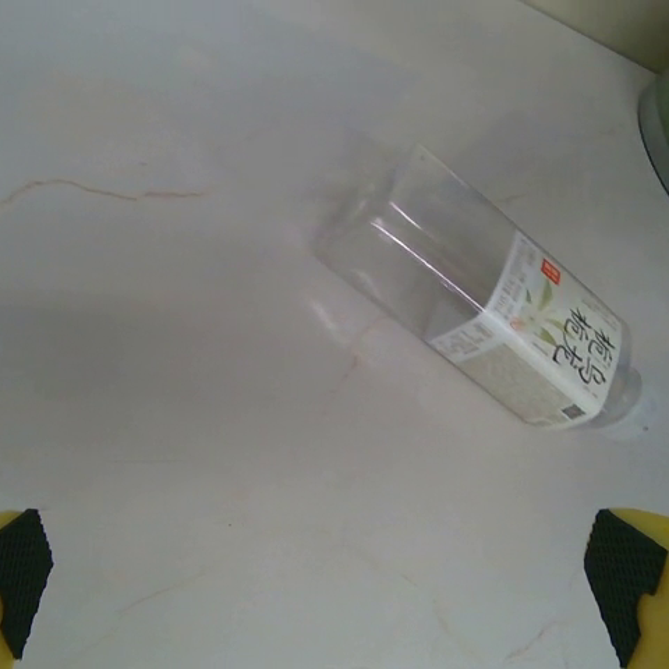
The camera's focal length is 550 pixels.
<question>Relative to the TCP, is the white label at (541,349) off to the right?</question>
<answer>Yes.</answer>
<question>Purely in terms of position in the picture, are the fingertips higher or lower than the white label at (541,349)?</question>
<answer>Lower.</answer>
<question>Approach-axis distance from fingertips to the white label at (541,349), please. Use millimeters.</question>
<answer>157 millimeters.</answer>
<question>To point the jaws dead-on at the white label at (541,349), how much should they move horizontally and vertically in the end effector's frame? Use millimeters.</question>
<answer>Right: 107 millimeters, then down: 44 millimeters.</answer>
